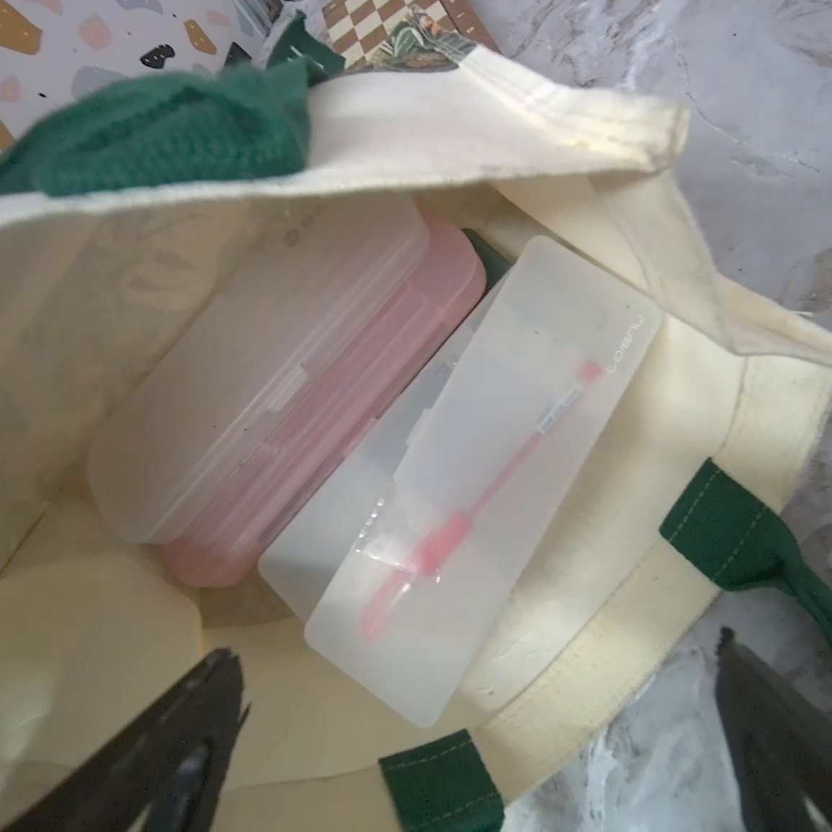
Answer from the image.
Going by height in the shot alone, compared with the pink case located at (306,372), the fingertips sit lower.
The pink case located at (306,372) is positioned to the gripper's left.
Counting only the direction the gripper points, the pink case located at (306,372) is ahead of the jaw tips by 0.157 m.
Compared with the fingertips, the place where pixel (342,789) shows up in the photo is lower.
